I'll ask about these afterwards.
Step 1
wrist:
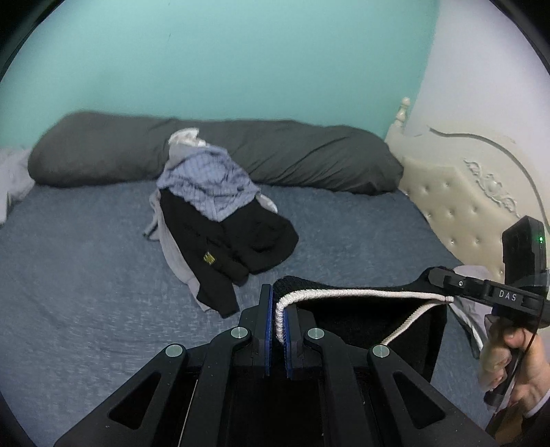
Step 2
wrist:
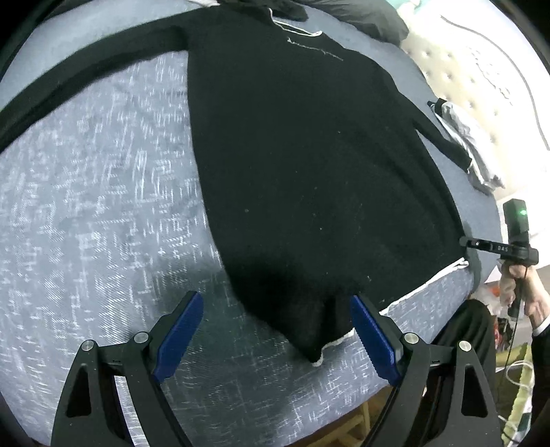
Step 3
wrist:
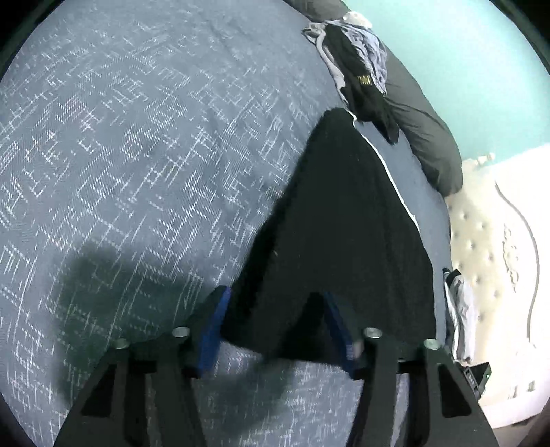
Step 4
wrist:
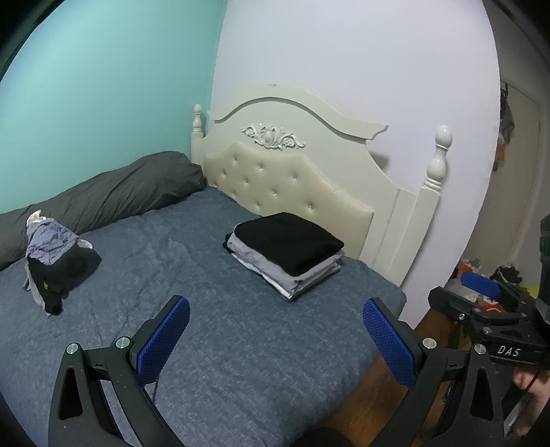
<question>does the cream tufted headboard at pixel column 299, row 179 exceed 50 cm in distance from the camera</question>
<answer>yep</answer>
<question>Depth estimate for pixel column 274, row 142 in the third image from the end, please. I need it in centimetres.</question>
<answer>roughly 17.9 cm</answer>
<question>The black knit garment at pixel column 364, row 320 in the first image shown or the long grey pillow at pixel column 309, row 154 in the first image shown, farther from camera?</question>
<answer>the long grey pillow</answer>
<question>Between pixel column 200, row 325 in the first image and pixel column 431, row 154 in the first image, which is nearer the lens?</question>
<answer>pixel column 200, row 325 in the first image</answer>
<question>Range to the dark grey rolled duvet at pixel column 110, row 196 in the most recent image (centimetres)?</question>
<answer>roughly 83.9 cm</answer>
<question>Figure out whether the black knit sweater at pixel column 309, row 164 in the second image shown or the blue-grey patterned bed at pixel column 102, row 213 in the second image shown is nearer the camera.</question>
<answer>the blue-grey patterned bed</answer>
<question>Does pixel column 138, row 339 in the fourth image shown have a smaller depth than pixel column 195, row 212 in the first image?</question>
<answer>yep</answer>
